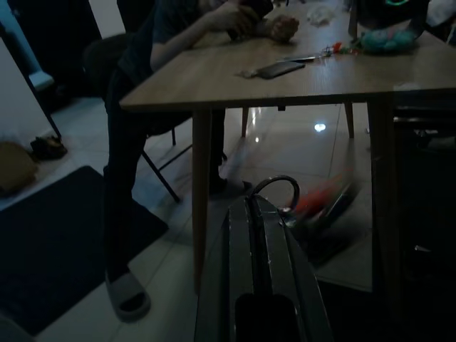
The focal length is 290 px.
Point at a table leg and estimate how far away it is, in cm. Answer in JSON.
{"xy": [382, 154], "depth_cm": 58.7}
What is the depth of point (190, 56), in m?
0.82
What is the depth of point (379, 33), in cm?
55.3
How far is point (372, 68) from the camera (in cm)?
50.5
